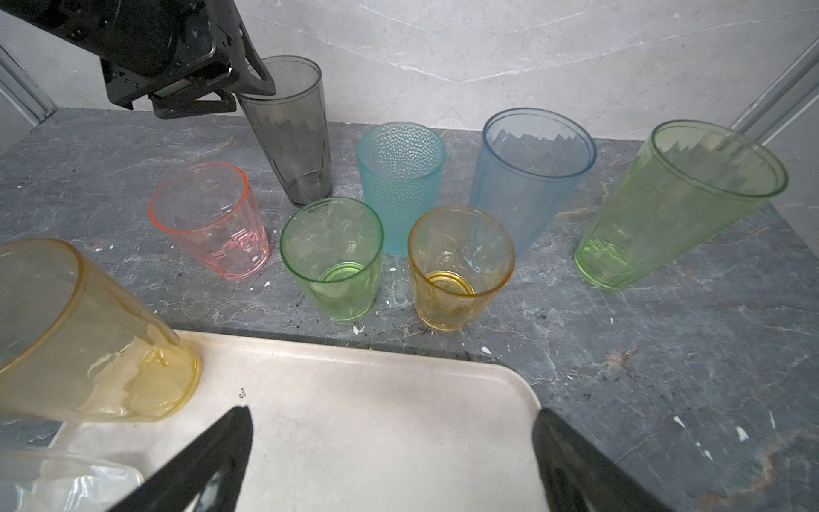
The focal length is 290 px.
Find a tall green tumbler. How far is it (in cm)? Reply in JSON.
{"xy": [692, 185], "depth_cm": 19.7}
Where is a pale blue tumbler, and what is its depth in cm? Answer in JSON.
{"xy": [402, 153], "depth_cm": 28.3}
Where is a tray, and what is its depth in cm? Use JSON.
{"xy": [379, 431], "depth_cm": 23.4}
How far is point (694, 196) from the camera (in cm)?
19.9
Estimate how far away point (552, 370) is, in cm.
26.3
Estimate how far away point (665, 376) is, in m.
0.260
